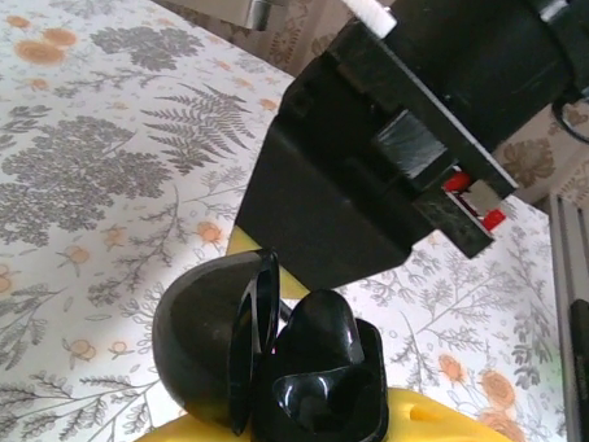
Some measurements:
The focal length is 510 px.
the charging case at <213, 340> camera distance - 6.7 cm.
camera range to the spot at pixel <244, 198> - 16.1 cm.
lens-to-spot at pixel <524, 285> distance - 47.0 cm.
estimated 3D distance, the charging case at <213, 340> to the spot at pixel <26, 188> - 32.9 cm.
the spot at pixel <524, 285> to the spot at pixel <570, 211> dist - 21.5 cm.
depth gap the spot at pixel <570, 211> vs the spot at pixel <371, 236> - 47.2 cm.
depth reading for the spot at pixel <117, 57> - 51.2 cm.
depth reading for the spot at pixel <56, 414> - 24.6 cm.
